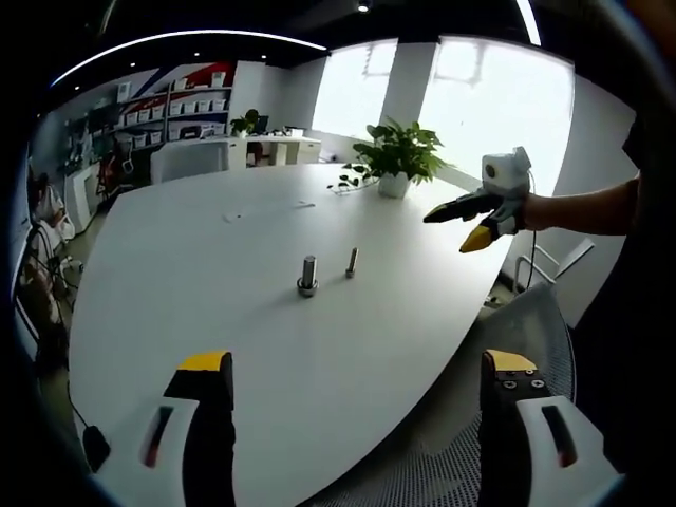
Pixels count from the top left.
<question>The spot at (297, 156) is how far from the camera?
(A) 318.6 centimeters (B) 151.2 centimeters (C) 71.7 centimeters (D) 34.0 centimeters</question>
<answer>(A)</answer>
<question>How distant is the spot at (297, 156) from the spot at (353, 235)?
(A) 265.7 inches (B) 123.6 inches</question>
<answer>(B)</answer>
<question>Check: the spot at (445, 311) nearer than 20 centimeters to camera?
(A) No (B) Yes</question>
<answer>(A)</answer>
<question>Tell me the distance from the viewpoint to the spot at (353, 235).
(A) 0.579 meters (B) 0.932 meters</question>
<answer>(A)</answer>
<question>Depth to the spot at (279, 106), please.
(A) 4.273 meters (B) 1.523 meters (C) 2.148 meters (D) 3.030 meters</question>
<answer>(A)</answer>
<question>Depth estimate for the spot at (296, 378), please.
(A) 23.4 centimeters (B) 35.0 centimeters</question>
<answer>(A)</answer>
